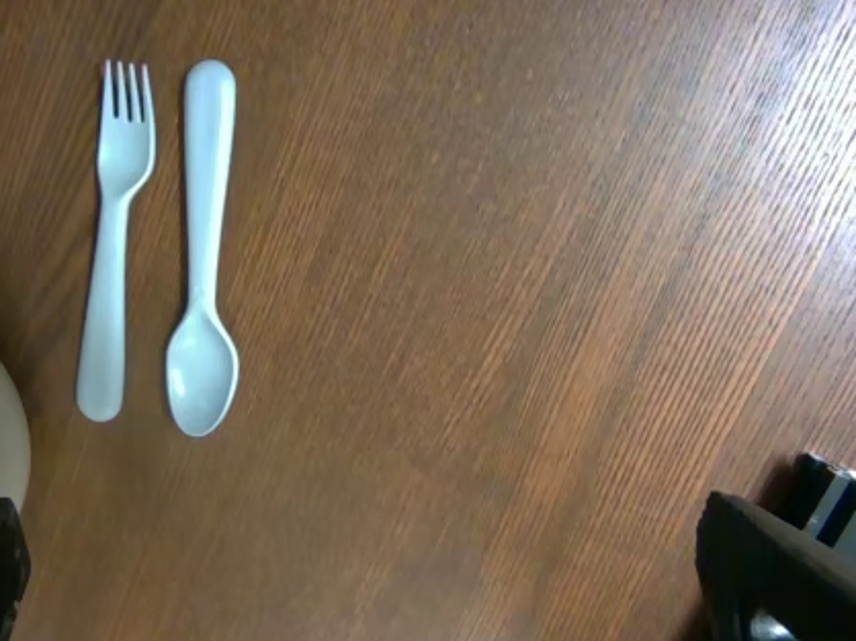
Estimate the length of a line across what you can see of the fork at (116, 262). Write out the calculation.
Physical size: about 16.2 cm
Opposite edges: (102, 421), (134, 64)
Size in the image = sqrt((134 - 102)^2 + (421 - 64)^2) = 358 px
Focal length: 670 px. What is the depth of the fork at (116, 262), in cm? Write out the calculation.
Depth = focal length * physical size / size in the image = 670 * 16.2 / 358 = 30.3 cm
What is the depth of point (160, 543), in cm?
32.2
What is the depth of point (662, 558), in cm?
29.1
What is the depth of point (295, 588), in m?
0.317
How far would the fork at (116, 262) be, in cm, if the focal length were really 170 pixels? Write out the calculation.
Depth = focal length * physical size / size in the image = 170 * 16.2 / 358 = 7.7 cm
